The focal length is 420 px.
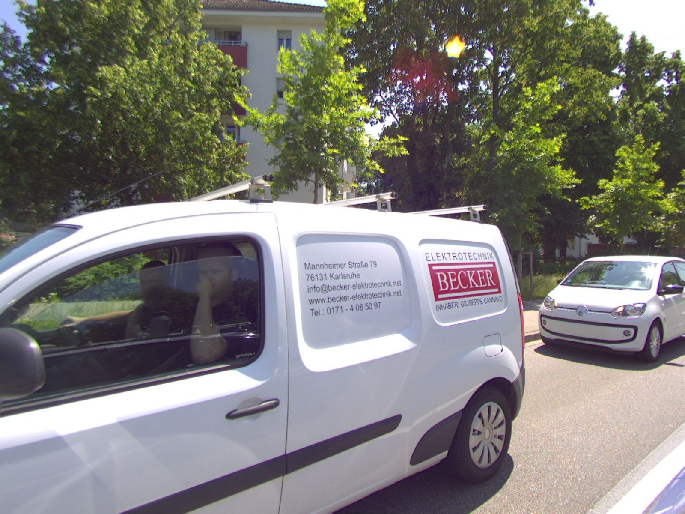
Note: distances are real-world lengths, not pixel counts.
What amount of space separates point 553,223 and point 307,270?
26772mm

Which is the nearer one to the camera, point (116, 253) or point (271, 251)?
point (116, 253)

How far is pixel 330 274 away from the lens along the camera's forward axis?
2.15m

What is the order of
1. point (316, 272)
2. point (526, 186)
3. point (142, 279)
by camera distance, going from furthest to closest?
point (526, 186) > point (316, 272) > point (142, 279)

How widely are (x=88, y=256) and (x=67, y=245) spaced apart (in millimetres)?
76

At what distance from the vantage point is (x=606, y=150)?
22.9 m

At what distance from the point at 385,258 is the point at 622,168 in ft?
66.4

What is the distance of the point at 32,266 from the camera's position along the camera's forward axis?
4.85 ft

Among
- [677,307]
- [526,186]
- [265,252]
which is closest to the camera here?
[265,252]

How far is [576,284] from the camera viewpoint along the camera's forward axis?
6.72m

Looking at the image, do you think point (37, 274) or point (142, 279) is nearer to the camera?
point (37, 274)

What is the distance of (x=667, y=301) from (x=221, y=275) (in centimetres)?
679

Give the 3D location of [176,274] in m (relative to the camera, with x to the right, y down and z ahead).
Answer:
(-0.63, 0.06, 1.65)

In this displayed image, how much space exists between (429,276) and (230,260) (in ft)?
3.88

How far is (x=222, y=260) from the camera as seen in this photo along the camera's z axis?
6.42 feet

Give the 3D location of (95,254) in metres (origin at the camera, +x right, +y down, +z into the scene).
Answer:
(-0.90, -0.01, 1.60)

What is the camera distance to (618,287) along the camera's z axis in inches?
245

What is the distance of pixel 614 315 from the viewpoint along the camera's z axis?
5846 mm

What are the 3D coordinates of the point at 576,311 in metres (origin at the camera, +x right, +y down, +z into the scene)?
(3.52, 0.78, 6.25)

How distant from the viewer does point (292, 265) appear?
6.50ft

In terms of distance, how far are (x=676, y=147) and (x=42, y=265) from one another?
39242mm

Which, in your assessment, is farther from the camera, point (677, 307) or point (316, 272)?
point (677, 307)

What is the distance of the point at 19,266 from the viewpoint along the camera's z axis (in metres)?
1.44
